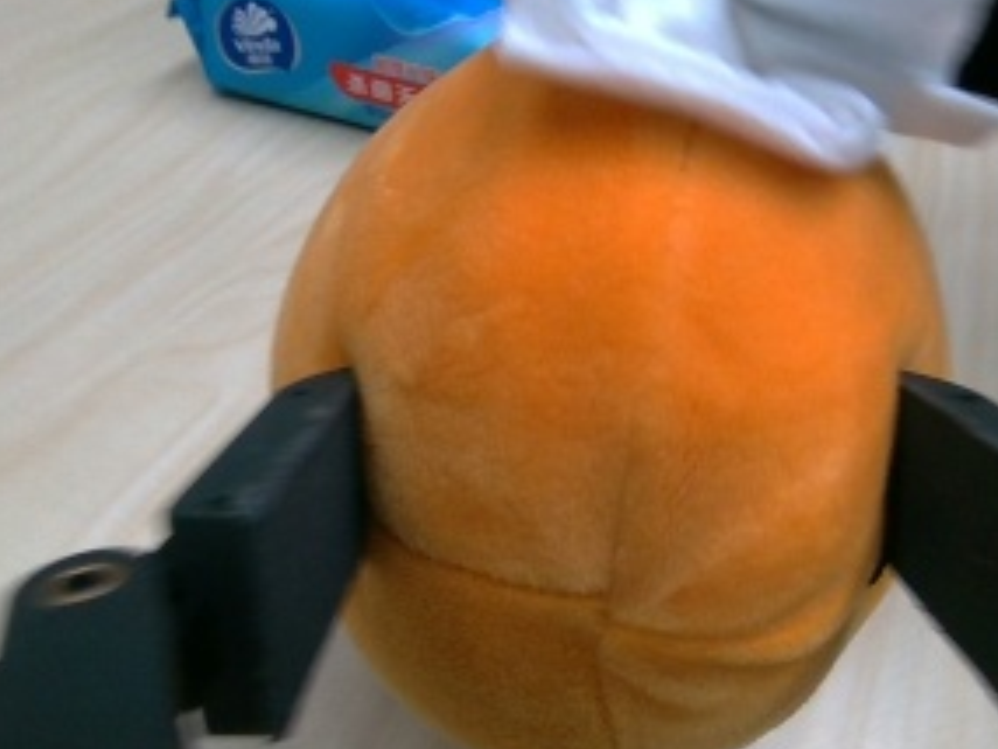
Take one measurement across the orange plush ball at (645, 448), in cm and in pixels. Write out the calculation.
True size ≈ 7.7 cm
Edge pixels: (276, 343), (879, 515)
Size in the image = √((879 - 276)² + (515 - 343)²) = 627 px
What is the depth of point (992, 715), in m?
0.17
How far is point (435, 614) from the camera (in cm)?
8.4
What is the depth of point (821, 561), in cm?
7.6
